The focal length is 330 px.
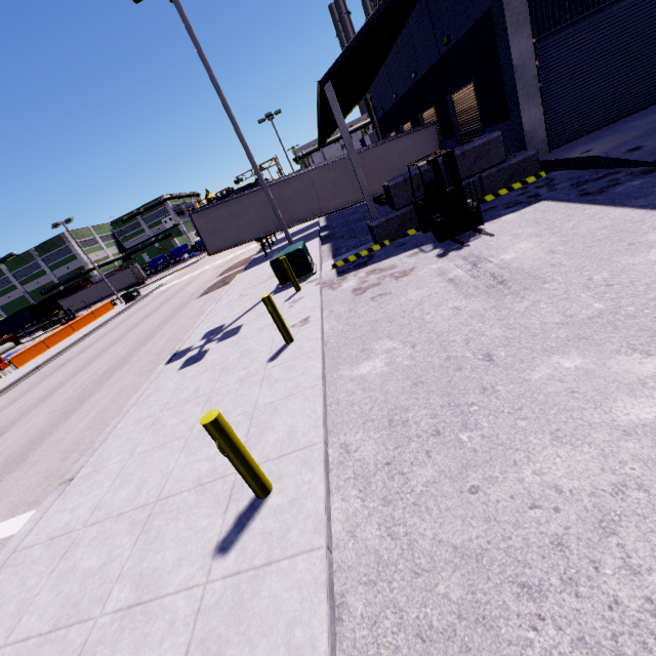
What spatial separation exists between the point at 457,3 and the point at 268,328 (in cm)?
1434

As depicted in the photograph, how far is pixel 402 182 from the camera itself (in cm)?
1116

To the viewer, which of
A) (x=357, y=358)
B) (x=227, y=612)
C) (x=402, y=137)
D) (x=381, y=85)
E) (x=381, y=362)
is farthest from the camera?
(x=381, y=85)

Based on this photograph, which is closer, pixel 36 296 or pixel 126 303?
pixel 126 303

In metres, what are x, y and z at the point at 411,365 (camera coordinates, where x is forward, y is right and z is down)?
(4.98, 1.27, 0.57)

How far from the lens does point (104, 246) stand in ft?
251

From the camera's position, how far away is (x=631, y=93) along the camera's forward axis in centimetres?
1131

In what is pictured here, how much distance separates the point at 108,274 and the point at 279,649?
83762 millimetres

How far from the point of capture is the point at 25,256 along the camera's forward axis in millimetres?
68812

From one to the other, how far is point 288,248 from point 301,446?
9349 millimetres

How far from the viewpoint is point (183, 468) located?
4867 mm

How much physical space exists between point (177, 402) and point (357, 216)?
21105 millimetres

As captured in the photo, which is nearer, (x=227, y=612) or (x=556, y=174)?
(x=227, y=612)

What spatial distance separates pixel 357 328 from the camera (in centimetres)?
687

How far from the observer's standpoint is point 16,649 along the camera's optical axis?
11.0 feet

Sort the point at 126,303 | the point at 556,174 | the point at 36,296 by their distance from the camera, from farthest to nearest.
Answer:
the point at 36,296, the point at 126,303, the point at 556,174

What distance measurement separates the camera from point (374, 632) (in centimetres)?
239

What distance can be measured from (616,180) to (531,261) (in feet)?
13.9

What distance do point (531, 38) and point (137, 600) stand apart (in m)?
16.1

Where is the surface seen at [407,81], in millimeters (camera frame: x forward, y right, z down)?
(20188, 4889, -15172)

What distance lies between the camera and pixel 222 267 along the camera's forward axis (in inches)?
1164

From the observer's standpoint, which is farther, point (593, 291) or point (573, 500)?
point (593, 291)

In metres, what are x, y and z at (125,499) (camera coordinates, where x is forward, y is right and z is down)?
(4.81, -2.97, 2.52)
